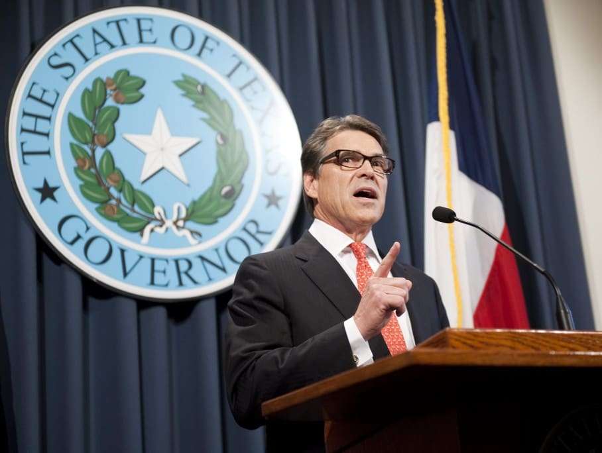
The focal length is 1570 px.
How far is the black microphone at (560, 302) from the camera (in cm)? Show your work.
Edge pixels: (435, 206), (574, 327)
Real size across the line of sight ≈ 37.3 cm
Size in pixels = √((574 - 435)² + (327 - 206)²) = 184 px
Depth = focal length · real size / size in pixels = 1570 · 37.3 / 184 = 318.3 cm
